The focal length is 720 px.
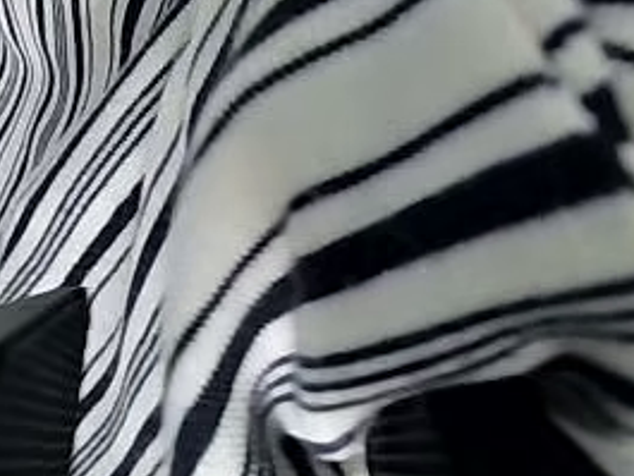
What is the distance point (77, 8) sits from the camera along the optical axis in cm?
17.8

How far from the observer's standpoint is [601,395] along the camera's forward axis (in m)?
0.075

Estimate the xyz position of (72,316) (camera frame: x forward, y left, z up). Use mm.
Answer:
(76, 26, -9)

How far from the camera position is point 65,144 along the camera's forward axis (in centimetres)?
18.7

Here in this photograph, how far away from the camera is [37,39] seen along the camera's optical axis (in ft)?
0.603

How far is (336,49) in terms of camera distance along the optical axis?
0.245ft

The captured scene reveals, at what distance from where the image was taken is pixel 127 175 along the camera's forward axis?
6.18 inches

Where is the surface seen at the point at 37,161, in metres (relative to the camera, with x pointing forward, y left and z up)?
(0.201, 0.080, 0.022)

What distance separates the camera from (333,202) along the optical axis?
0.072 metres

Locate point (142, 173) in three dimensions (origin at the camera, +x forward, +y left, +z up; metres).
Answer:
(0.153, 0.038, 0.014)

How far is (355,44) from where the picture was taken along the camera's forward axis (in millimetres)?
74

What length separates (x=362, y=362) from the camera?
2.75 inches
